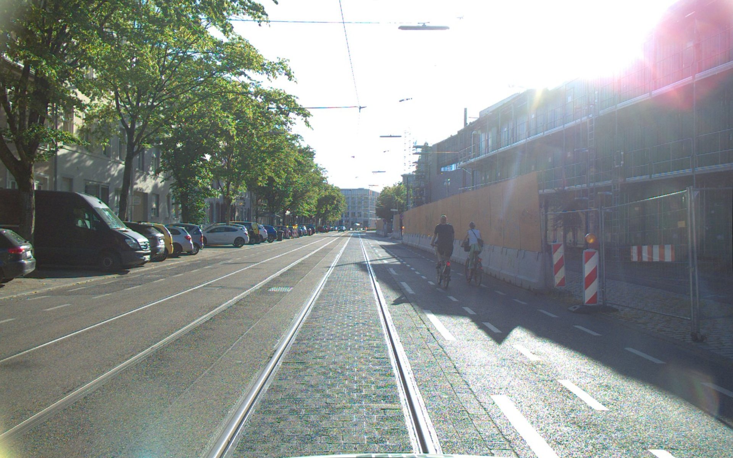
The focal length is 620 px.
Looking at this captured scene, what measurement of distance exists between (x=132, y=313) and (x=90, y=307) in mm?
1362

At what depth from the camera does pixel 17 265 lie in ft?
50.2

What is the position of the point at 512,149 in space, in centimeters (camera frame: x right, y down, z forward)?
(873, -447, 3838)

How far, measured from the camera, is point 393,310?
1126 centimetres

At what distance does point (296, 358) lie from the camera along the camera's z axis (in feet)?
23.2

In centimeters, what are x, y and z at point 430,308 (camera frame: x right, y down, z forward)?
(111, 153, 1186)

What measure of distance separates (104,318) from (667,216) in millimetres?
20661

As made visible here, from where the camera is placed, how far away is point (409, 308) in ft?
37.9

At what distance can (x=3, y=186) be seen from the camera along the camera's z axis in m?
25.2

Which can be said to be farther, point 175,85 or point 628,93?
point 175,85

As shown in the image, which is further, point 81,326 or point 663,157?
point 663,157

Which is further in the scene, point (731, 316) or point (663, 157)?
point (663, 157)

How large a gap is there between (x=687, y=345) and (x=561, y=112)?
25.9 meters

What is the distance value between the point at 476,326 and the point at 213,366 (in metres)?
4.48

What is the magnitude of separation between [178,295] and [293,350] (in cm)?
703

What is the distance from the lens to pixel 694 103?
2168cm

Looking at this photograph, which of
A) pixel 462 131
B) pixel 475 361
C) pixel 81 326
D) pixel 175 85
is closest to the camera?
pixel 475 361

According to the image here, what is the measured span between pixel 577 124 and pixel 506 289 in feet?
47.5

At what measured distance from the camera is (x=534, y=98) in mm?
36569

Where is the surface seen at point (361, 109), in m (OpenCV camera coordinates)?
(-0.37, -3.83, 21.46)

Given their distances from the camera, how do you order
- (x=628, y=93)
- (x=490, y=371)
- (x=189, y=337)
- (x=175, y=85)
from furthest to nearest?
(x=175, y=85) → (x=628, y=93) → (x=189, y=337) → (x=490, y=371)

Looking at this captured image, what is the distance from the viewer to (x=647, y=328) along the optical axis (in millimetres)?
9881

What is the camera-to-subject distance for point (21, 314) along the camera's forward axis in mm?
10634
